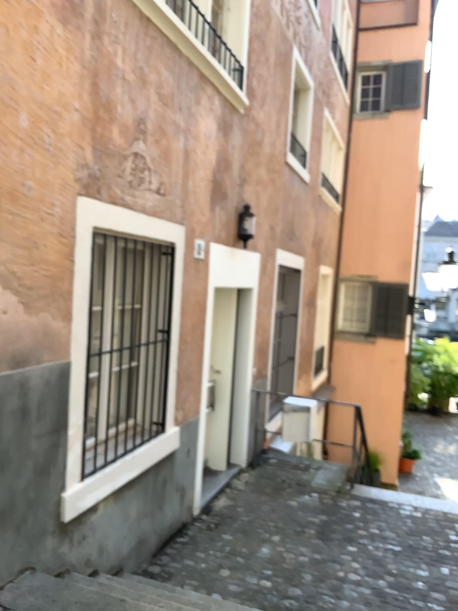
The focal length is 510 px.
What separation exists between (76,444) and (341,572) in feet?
7.45

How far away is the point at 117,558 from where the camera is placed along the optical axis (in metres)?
3.38

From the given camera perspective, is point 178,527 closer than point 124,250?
No

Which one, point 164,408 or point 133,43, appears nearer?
point 133,43

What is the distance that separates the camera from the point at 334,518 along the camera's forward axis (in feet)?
15.2

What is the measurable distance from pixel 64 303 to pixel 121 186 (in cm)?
84

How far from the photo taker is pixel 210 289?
4.64 m

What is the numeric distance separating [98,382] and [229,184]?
89.5 inches

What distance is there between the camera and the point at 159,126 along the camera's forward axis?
11.4ft

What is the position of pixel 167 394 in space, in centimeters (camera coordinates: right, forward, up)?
(-48, 392, -69)

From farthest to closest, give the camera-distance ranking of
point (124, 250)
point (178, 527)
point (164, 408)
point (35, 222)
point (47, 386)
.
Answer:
point (178, 527)
point (164, 408)
point (124, 250)
point (47, 386)
point (35, 222)

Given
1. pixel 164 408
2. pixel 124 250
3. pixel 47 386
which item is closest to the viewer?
pixel 47 386

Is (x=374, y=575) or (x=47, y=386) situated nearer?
(x=47, y=386)

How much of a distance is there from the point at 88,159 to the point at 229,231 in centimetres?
224

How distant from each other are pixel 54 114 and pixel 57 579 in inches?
90.0

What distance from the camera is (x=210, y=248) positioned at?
4559mm

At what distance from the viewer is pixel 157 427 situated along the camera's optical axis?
392 cm

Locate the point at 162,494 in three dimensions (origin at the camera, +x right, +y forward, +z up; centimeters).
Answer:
(-52, 393, -145)

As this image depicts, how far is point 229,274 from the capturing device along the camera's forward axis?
5.00 m

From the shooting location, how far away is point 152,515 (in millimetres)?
3801

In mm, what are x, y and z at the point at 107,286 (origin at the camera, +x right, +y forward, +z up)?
(-847, 3555, 119)

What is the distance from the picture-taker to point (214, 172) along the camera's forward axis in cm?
447

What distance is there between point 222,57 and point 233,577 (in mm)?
4177
